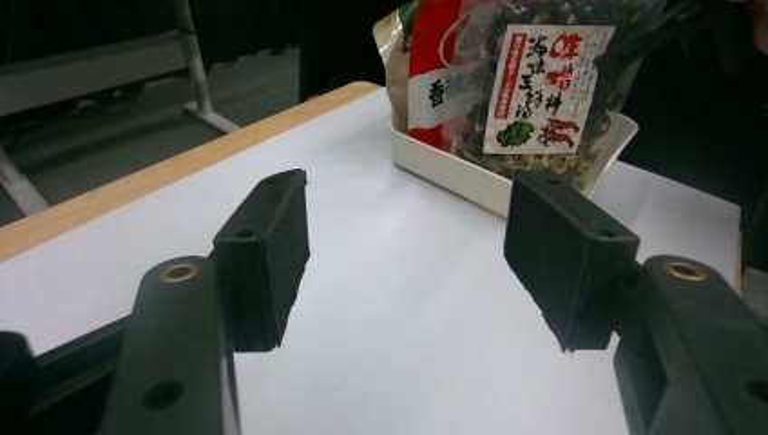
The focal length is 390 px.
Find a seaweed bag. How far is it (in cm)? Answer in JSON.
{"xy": [535, 96], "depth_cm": 36.5}
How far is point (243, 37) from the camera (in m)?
2.336
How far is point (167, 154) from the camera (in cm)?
158.6
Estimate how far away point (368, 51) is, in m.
1.501
